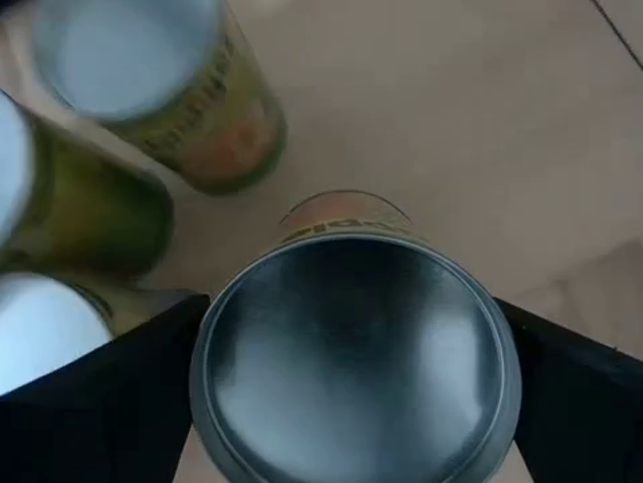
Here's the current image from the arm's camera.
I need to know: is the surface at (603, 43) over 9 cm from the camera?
yes
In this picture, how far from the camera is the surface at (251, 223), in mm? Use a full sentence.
The surface at (251, 223) sits 222 mm from the camera.
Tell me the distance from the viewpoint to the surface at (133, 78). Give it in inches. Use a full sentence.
Relative to the camera, the surface at (133, 78) sits at a depth of 5.3 in.
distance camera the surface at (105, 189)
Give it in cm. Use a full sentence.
Along the camera's viewing axis, the surface at (105, 189) is 17.9 cm out.
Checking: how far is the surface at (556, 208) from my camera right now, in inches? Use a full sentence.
From where the picture was taken, the surface at (556, 208) is about 8.0 in away.
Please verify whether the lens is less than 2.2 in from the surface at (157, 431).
no
